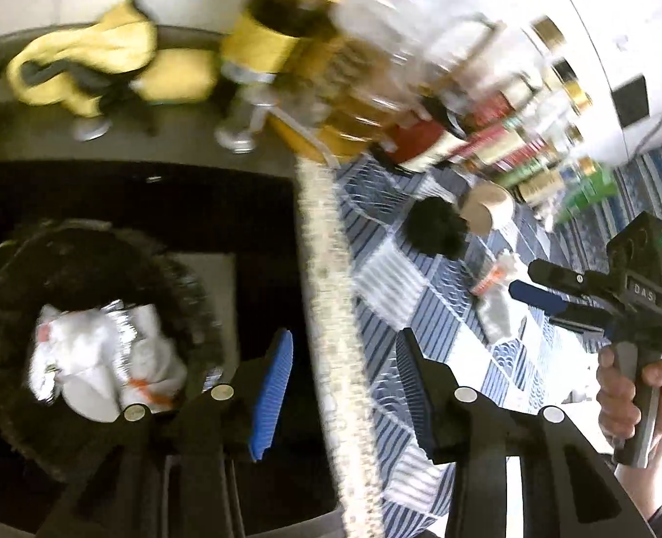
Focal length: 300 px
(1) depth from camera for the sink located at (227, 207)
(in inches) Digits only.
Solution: 10.3
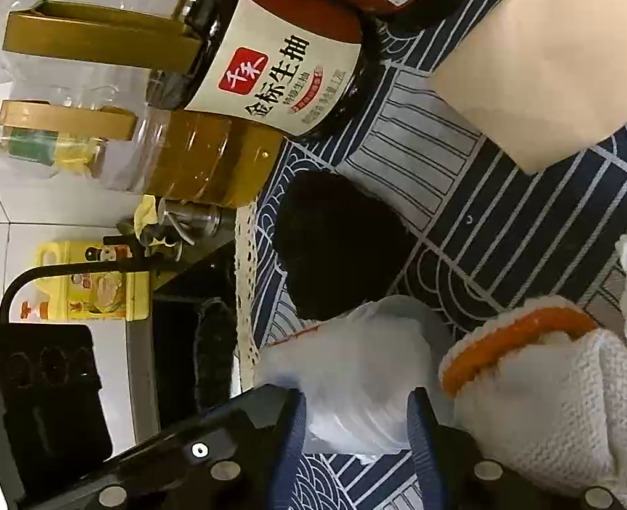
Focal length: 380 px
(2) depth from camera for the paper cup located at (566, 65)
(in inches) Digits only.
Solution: 3.0
